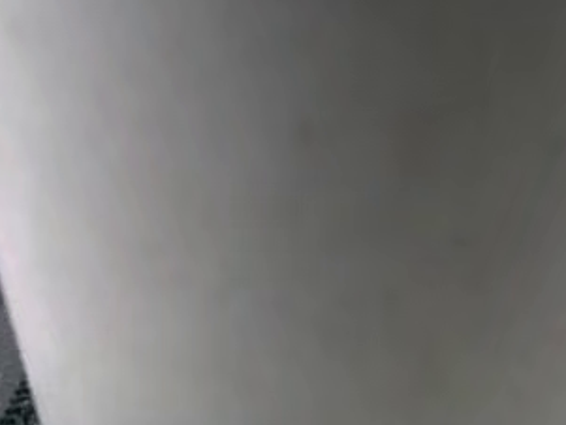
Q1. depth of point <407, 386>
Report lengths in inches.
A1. 2.6 in

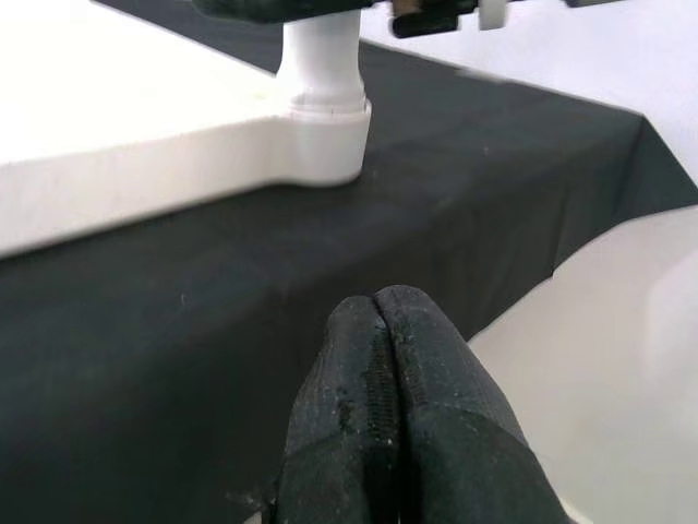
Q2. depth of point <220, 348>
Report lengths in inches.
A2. 7.7 in

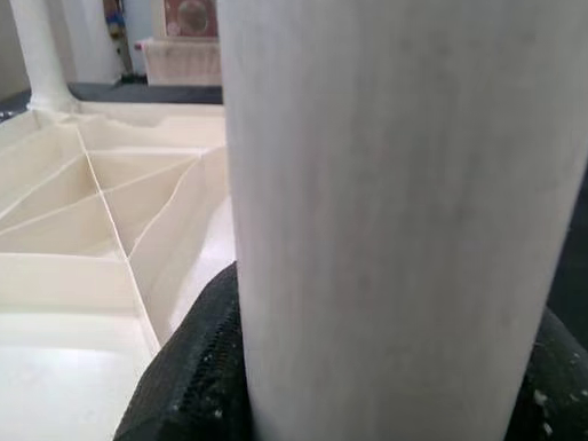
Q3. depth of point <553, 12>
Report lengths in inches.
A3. 1.9 in

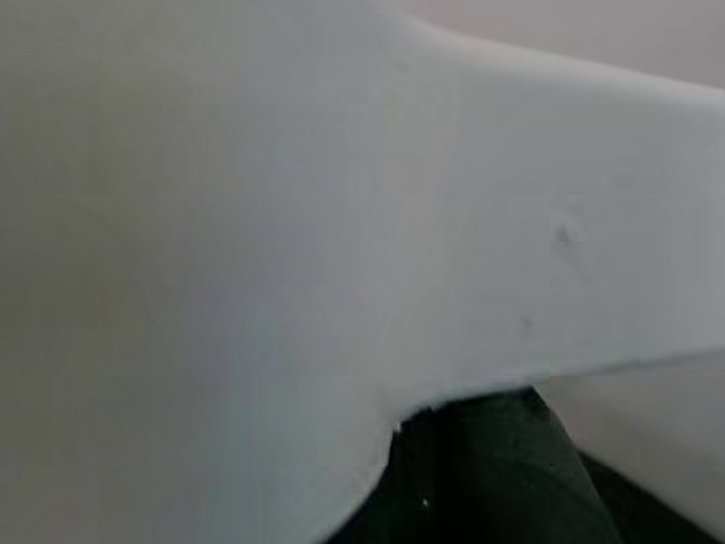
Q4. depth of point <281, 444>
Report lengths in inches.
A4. 3.4 in

